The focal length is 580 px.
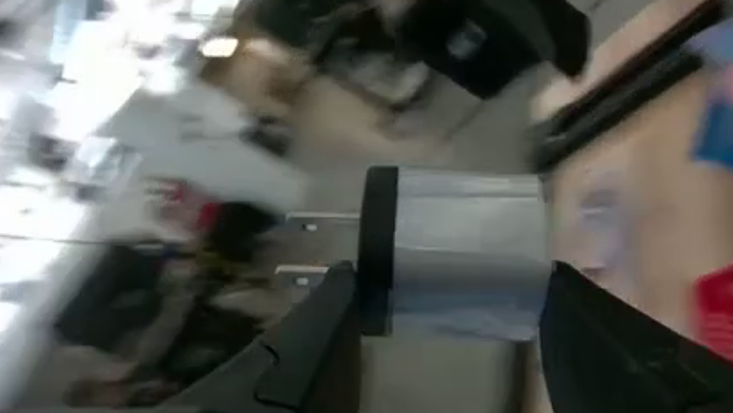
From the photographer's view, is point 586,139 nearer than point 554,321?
No

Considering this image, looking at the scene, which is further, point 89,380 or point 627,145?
point 89,380

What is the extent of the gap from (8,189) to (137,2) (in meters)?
1.608

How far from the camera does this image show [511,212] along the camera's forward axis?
0.105 metres

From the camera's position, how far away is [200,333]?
3.544m

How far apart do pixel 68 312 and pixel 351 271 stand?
11.563 feet

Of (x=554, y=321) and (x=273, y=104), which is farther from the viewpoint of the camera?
(x=273, y=104)

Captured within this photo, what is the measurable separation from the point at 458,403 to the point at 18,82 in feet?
11.083

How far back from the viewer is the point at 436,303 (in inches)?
4.03

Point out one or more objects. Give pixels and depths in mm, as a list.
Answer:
- white-and-grey block (452, 253): 101 mm

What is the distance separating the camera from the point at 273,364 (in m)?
0.068

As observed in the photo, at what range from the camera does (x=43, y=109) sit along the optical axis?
3.966 meters

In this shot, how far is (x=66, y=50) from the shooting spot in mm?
4031

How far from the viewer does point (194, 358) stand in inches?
135.80

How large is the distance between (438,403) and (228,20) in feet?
11.289

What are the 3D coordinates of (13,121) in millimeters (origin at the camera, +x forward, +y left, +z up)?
(3786, 2255, 545)

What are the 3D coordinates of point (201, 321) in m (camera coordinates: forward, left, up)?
(3.583, 0.991, -0.693)

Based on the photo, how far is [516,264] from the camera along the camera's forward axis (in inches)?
3.89
